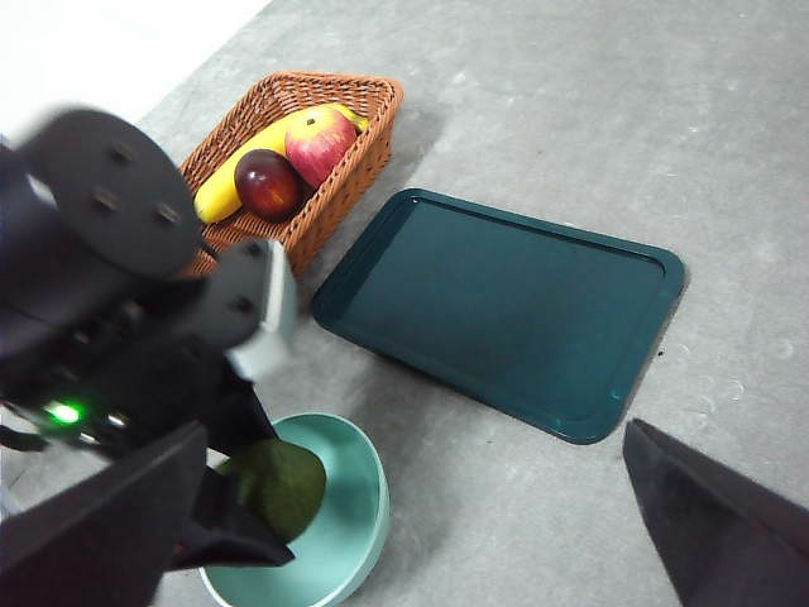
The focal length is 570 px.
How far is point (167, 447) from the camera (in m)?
0.108
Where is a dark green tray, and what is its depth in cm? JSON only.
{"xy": [506, 305], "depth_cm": 43.7}
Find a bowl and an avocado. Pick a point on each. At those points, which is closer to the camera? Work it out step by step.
Bowl: at (360, 507), depth: about 36.3 cm
Avocado: at (281, 486), depth: about 26.7 cm
Compare the depths: 26.7 < 36.3
Answer: avocado
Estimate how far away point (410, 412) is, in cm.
41.2
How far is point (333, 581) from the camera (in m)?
0.348
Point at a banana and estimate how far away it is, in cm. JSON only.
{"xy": [234, 177], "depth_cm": 53.4}
